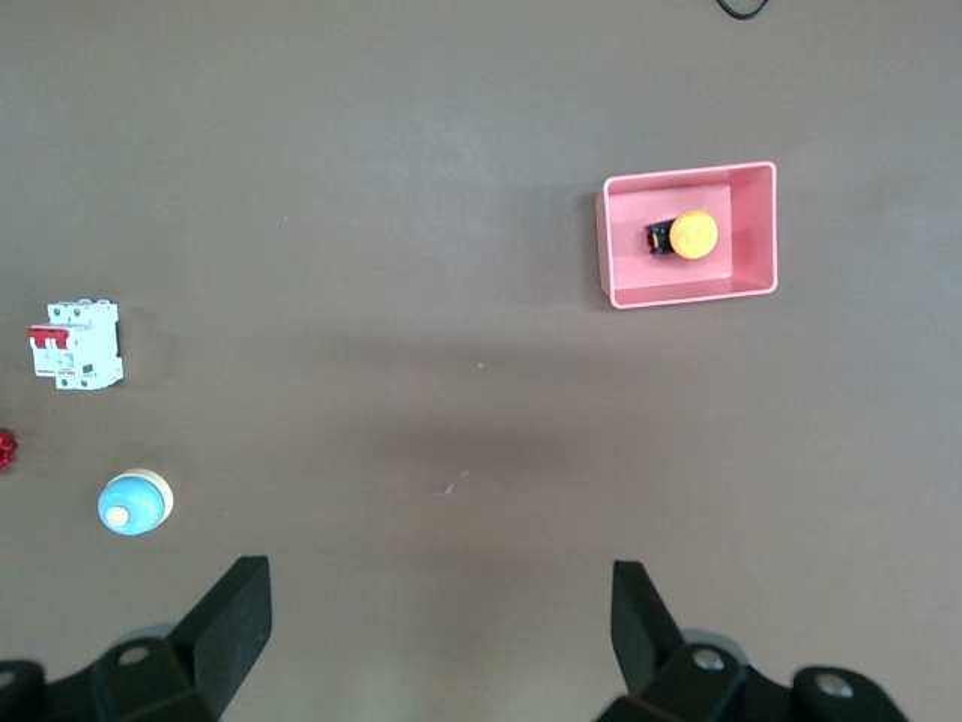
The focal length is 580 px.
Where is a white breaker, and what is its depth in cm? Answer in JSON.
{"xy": [75, 346], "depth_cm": 49.9}
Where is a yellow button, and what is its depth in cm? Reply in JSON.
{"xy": [693, 233], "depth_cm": 45.6}
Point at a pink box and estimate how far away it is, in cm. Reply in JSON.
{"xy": [737, 194], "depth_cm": 53.5}
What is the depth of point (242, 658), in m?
0.131
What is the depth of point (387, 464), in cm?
59.2
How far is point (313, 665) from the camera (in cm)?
63.5
